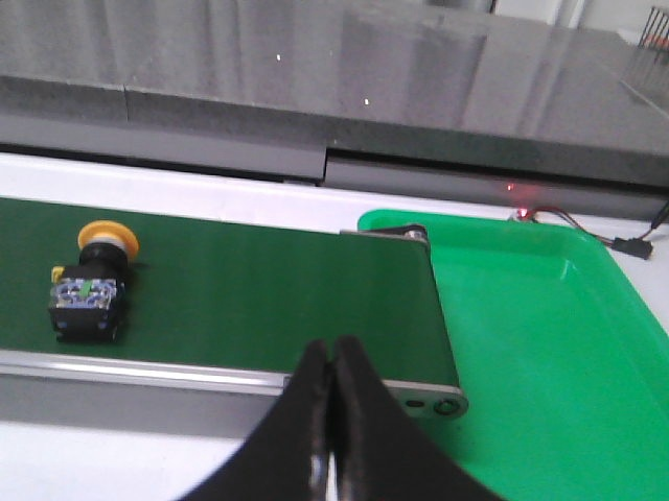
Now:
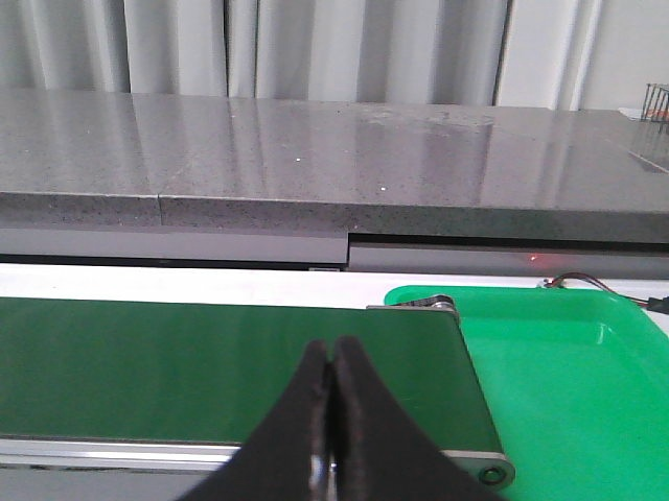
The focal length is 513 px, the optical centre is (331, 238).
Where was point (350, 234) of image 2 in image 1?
[328, 149]
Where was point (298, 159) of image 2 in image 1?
[279, 57]
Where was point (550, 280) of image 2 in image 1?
[523, 212]
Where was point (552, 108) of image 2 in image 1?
[551, 22]
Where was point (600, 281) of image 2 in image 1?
[571, 217]
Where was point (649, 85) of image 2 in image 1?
[654, 8]
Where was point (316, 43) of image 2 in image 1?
out of view
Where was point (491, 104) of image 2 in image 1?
[489, 12]
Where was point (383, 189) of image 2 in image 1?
[366, 101]
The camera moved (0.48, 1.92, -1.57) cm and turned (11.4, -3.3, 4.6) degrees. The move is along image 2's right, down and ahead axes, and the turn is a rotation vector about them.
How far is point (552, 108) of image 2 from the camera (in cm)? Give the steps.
In image 1: (551, 22)
Lens distortion: small
Corrected for the turn = (551, 22) rotated by (-11.4, 3.3, -4.6) degrees = (558, 113)
Shift in x = 558 − 552 = 6 px, too small to triangulate
Depth by eye ≈ 115.1 cm
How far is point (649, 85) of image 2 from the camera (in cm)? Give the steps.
In image 1: (654, 8)
Lens distortion: small
Corrected for the turn = (654, 8) rotated by (-11.4, 3.3, -4.6) degrees = (657, 91)
Shift in x = 657 − 649 = 8 px, too small to triangulate
Depth by eye ≈ 112.2 cm
